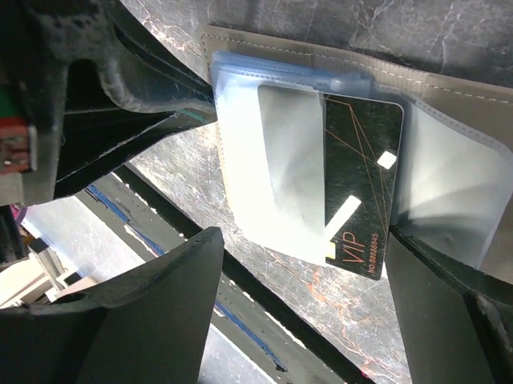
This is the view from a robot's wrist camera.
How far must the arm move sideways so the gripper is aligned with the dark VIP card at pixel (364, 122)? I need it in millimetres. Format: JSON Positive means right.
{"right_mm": 21}
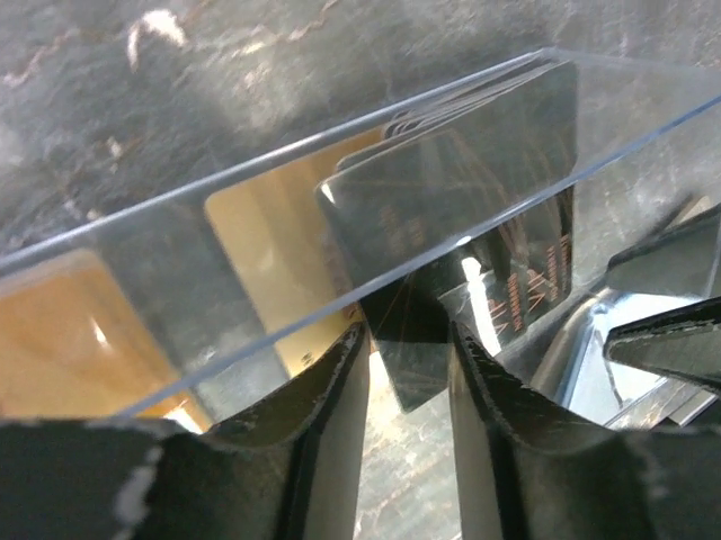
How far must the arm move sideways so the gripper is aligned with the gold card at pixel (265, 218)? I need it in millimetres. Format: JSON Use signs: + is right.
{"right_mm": -36}
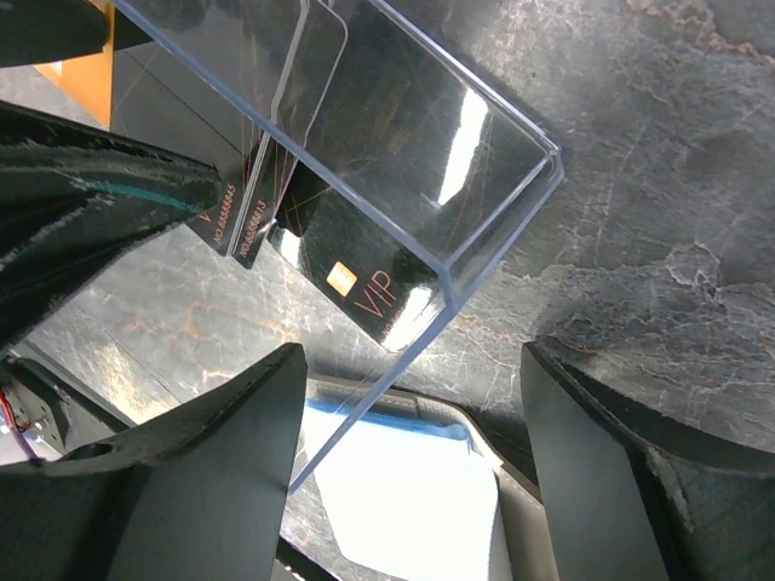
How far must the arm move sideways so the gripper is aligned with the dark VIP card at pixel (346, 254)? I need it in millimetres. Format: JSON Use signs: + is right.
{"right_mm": -20}
